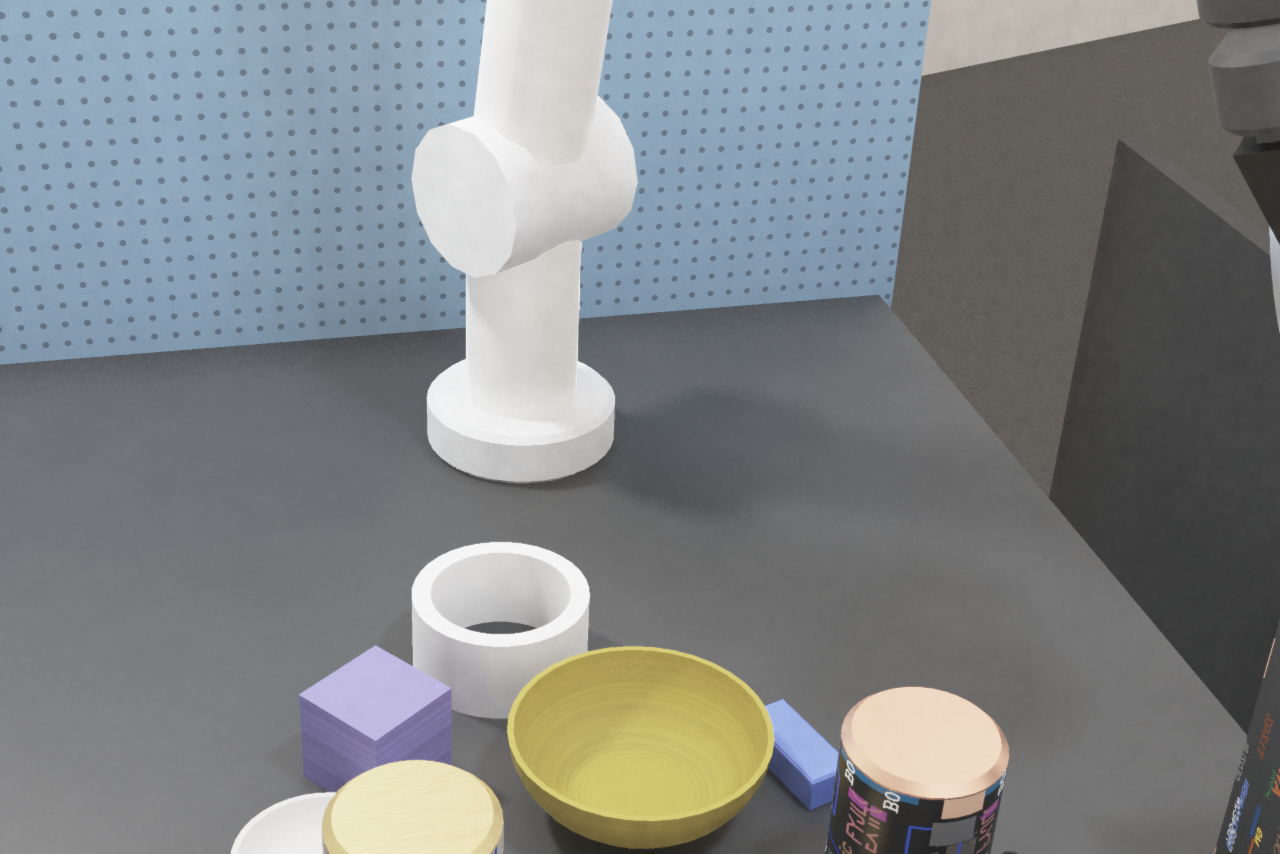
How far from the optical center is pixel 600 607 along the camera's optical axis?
1054 millimetres

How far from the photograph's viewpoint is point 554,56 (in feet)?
3.394

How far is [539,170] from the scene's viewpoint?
1.071m

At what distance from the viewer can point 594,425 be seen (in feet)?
3.840

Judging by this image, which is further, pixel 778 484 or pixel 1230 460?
pixel 1230 460

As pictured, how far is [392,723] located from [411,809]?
0.136 meters

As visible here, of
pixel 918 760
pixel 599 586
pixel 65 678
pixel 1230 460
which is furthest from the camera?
pixel 1230 460

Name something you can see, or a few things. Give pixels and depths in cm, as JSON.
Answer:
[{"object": "block", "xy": [801, 757], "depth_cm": 91.9}]

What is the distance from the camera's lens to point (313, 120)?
1.238 m

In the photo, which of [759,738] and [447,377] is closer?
[759,738]

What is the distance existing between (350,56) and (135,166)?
0.163m

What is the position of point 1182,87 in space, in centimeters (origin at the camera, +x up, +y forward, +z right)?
(84.8, 452.1, 135.5)

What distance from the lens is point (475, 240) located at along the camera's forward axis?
1.094 m

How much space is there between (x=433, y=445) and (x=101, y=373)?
25.7 centimetres

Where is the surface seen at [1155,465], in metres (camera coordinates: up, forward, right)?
(-0.030, 1.430, 0.407)

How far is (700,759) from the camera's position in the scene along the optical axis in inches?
36.72

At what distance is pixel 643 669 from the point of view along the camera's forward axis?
951 mm

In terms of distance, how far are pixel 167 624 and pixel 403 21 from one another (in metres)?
0.446
